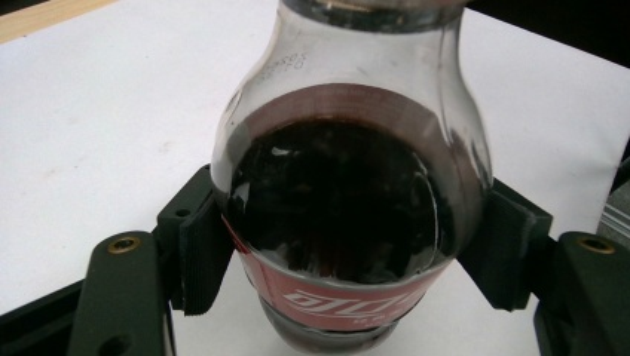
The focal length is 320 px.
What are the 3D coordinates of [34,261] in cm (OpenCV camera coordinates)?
(-16.7, 5.0, 19.1)

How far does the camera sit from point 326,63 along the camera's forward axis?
0.208 feet

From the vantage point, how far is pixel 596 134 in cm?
28.2

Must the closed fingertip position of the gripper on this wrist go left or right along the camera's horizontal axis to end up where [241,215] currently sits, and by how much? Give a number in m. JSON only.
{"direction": "left", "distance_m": 0.027}

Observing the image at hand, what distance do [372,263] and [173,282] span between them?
47 millimetres

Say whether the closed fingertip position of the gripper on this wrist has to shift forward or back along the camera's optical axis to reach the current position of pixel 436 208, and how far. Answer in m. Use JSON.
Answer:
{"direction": "back", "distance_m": 0.042}

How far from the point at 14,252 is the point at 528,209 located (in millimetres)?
263

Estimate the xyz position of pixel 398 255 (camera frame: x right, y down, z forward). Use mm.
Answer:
(18, 17, 70)

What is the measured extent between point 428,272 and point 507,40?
1.272 ft

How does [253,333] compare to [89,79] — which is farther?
[89,79]

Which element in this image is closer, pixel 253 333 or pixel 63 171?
pixel 253 333

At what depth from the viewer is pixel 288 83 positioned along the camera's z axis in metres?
0.07

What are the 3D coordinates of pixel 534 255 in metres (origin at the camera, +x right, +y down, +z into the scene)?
(0.052, 0.019, 0.076)

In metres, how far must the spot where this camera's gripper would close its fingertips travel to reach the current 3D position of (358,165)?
0.05

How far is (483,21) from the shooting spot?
0.38m

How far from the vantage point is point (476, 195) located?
3.13 inches

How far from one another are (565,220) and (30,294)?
0.34 m

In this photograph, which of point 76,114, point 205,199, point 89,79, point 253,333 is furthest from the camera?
point 89,79

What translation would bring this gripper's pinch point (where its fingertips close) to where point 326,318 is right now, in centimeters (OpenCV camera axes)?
(-0.7, 2.9, -3.0)

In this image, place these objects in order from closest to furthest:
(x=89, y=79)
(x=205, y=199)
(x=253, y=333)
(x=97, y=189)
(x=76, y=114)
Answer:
1. (x=205, y=199)
2. (x=253, y=333)
3. (x=97, y=189)
4. (x=76, y=114)
5. (x=89, y=79)

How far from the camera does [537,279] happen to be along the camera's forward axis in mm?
77

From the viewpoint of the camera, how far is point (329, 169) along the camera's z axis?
0.07 m

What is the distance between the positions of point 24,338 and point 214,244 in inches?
1.56

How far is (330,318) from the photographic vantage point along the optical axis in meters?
0.08

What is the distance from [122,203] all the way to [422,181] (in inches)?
8.39

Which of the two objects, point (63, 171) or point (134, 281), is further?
point (63, 171)

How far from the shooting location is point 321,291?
0.07 metres
